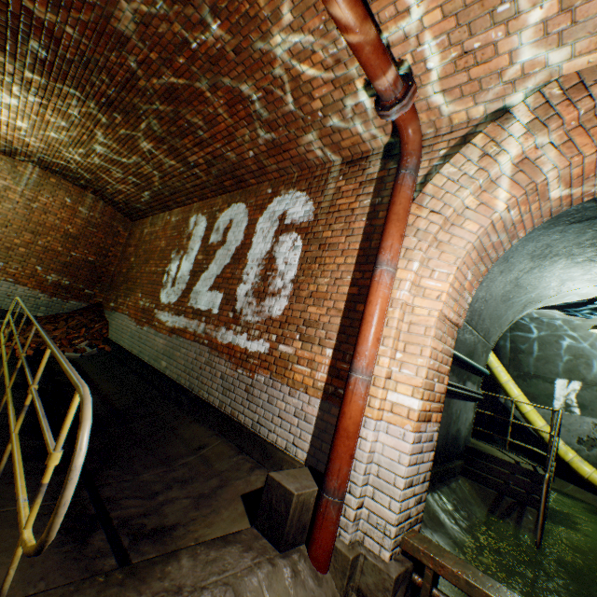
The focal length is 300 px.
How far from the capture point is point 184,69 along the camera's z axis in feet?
12.3

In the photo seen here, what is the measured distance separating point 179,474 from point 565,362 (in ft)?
36.8

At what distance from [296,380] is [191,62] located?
158 inches

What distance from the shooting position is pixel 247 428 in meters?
3.71

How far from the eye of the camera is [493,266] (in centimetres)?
470

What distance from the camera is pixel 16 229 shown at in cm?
830

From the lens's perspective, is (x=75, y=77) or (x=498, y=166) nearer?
(x=498, y=166)

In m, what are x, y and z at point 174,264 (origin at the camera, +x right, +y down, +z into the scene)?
(-2.83, -0.78, 6.83)

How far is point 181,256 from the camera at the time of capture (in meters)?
6.73

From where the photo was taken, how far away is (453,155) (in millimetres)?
3010

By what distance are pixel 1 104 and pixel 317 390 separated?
7.57 metres

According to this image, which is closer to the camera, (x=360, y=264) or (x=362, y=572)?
(x=362, y=572)

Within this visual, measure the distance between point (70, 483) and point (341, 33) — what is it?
3.24 m

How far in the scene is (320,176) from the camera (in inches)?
170

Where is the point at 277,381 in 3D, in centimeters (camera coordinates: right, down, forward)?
(-26, 103, 367)

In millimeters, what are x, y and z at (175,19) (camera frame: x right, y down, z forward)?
(-1291, -2939, 3141)

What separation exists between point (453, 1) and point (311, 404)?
372 centimetres

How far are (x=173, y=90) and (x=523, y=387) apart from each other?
1241 centimetres

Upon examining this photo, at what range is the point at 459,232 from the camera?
109 inches

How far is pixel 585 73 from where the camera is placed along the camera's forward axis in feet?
7.63

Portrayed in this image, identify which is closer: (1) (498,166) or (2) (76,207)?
(1) (498,166)

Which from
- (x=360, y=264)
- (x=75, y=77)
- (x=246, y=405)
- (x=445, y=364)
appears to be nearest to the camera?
(x=445, y=364)

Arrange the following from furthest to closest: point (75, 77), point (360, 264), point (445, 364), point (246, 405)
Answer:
point (75, 77) > point (246, 405) > point (360, 264) > point (445, 364)
